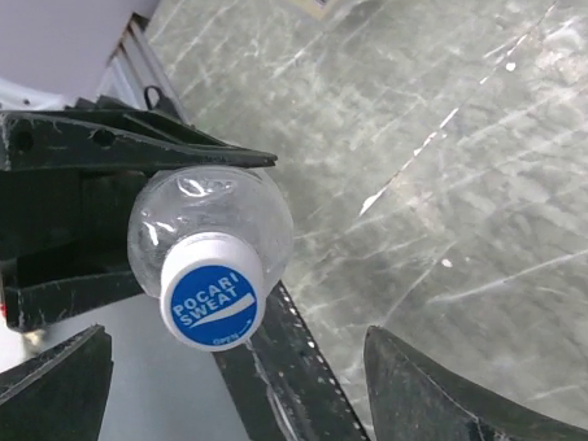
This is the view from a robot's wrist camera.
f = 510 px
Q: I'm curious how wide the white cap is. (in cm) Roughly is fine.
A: I'd say 3 centimeters.
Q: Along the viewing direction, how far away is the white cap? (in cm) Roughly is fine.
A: About 14 centimeters from the camera.
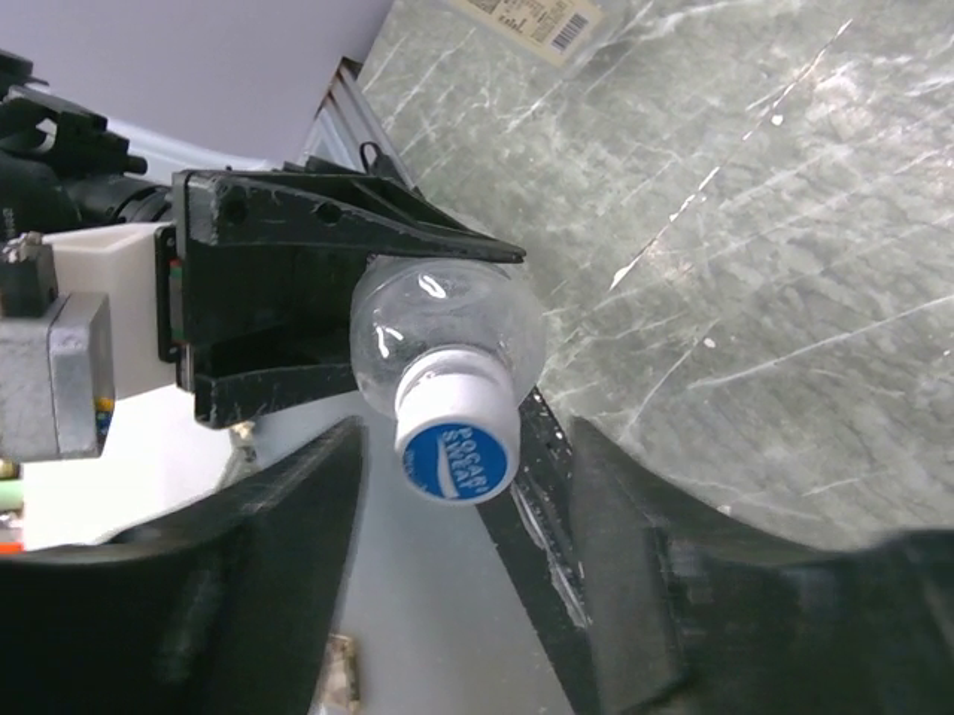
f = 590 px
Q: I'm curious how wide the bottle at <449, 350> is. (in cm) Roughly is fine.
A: I'd say 6 centimeters.
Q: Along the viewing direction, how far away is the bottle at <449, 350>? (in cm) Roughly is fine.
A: About 15 centimeters from the camera.
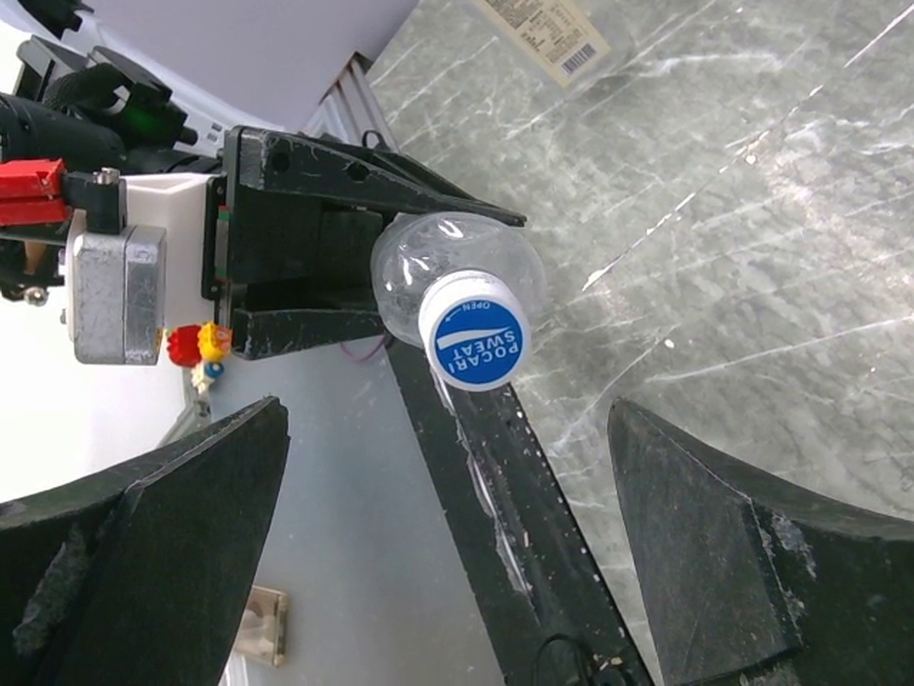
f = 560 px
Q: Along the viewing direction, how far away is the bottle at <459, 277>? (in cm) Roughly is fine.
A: About 16 centimeters from the camera.
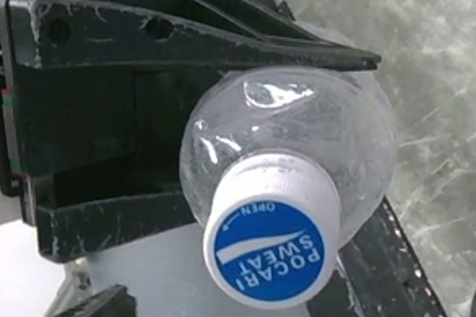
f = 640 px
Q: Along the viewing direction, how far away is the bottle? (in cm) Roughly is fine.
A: About 14 centimeters from the camera.
